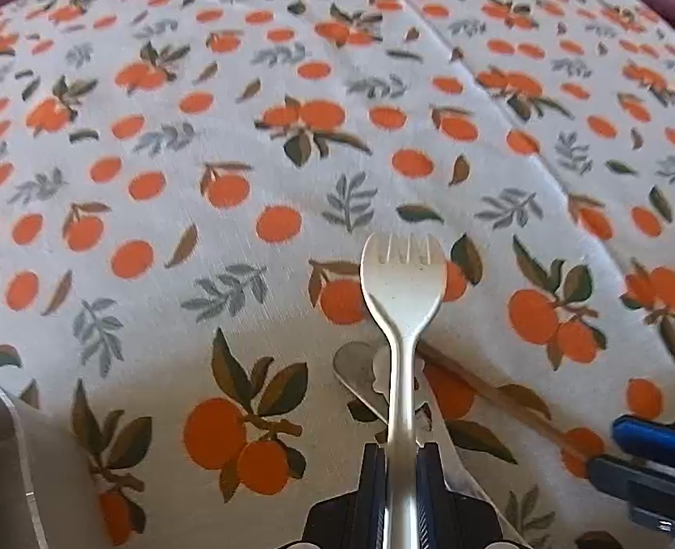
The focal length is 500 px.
Going straight from the worktop at pixel [242, 110] to the cream fork at pixel [400, 352] covers 19.1 centimeters.
The segment joining the spot at [78, 528] and the spot at [465, 471] has a length of 13.8 centimeters.
The cream fork at pixel [400, 352] is at a depth of 13.9 centimeters.
Seen from the camera, the worktop at pixel [242, 110] lies at a depth of 27.1 centimeters.
The spot at [132, 6] lies at roughly 35.6 centimeters from the camera.
Straight-line distance, the spot at [132, 6] to the spot at [360, 255]: 32.5 centimeters.
